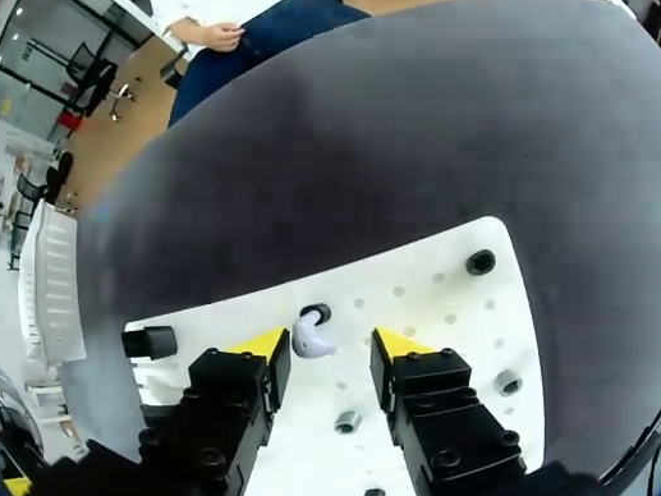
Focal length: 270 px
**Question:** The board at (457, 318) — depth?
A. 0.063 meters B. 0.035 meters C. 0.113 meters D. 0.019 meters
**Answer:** C

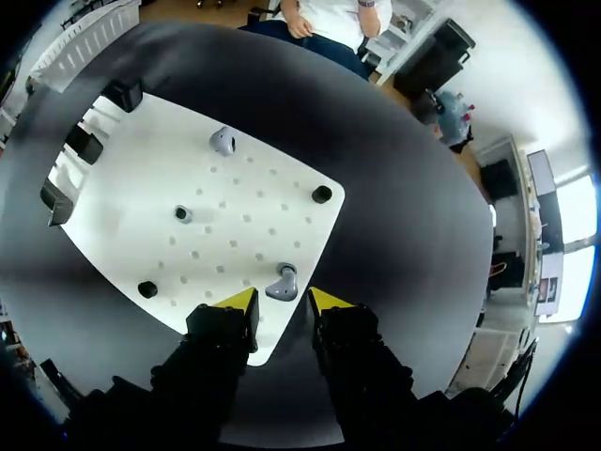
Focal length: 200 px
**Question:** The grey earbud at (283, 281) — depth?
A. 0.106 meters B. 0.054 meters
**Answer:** A

